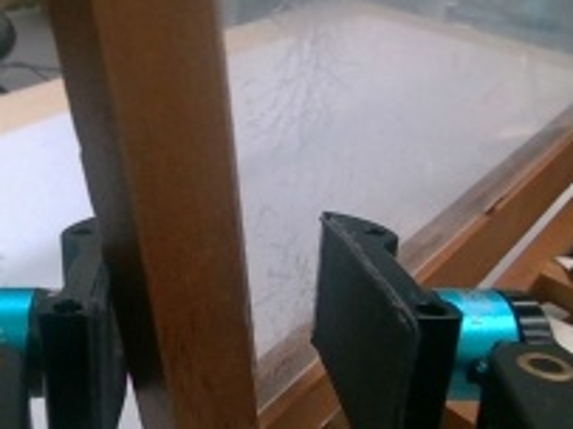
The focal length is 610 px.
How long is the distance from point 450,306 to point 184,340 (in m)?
0.033

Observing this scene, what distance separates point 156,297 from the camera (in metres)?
0.074

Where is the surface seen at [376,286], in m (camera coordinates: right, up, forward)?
(0.011, -0.010, 0.084)

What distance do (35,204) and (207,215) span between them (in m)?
0.210

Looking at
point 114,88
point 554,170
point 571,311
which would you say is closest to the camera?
point 114,88

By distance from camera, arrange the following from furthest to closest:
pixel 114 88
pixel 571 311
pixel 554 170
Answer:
pixel 554 170 > pixel 571 311 > pixel 114 88

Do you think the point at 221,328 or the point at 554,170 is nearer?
the point at 221,328

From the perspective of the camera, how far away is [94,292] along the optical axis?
0.249 feet

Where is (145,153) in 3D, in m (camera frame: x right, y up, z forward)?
(-0.016, 0.007, 0.069)

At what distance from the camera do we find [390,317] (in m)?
0.079

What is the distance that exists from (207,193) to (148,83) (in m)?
0.016

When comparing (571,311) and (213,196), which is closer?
(213,196)

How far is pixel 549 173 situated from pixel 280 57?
0.152 m

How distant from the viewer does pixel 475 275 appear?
0.184m

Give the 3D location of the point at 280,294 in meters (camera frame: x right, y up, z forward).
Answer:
(-0.001, -0.014, 0.106)

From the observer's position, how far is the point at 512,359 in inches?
2.90

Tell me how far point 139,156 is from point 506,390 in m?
0.047

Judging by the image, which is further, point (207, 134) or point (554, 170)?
point (554, 170)

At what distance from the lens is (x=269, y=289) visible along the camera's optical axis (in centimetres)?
10.3

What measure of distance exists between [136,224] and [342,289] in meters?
0.037

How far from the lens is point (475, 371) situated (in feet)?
0.262

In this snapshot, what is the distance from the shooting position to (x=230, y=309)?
8.3 centimetres

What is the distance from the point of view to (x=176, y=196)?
7.3 cm
